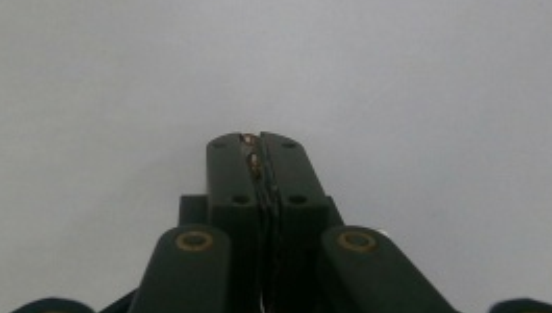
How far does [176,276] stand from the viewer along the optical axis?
0.219 ft

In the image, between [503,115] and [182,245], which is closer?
[182,245]

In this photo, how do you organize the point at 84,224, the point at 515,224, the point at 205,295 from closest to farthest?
1. the point at 205,295
2. the point at 84,224
3. the point at 515,224

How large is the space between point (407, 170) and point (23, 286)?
10.0 centimetres

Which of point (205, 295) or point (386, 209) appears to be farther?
point (386, 209)

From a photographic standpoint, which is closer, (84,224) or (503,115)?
(84,224)

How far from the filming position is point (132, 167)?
10.9 cm

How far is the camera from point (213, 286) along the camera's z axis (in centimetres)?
6.5

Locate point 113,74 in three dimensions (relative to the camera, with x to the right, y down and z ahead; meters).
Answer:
(-0.041, -0.021, 0.112)

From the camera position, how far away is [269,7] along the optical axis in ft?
0.401

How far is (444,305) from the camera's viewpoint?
6.4cm

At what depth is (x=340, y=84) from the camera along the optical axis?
12.3cm

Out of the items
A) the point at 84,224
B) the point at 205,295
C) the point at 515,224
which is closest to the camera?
the point at 205,295

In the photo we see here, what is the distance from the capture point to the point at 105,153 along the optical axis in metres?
0.109

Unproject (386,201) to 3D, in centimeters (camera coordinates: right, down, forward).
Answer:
(2.8, 1.2, 12.0)

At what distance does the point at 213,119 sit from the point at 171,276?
5.5cm

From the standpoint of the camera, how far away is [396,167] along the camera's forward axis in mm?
122

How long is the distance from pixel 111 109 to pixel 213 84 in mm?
27

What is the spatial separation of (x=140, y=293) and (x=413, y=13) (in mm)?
105

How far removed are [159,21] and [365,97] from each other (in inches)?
2.25

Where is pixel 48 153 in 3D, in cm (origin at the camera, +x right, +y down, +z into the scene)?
(-5.6, -0.1, 10.6)

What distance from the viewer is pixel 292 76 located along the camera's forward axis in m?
0.120

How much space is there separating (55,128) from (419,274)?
0.088 meters
